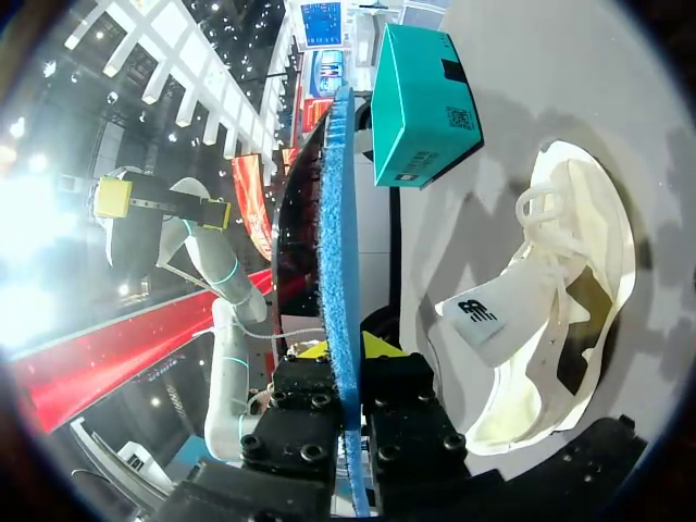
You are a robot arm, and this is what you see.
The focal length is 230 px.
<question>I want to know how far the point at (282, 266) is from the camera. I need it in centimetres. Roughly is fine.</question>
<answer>About 262 centimetres.</answer>
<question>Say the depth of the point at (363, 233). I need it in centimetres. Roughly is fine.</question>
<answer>260 centimetres, roughly.</answer>
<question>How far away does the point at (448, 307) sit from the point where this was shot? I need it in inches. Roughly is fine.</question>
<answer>Roughly 5 inches.</answer>
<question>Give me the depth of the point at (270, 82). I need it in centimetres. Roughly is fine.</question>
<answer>Estimated at 560 centimetres.</answer>
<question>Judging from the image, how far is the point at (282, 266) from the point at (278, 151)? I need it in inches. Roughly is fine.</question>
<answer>Best guess: 178 inches.</answer>
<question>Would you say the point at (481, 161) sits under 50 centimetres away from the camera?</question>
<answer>Yes.</answer>
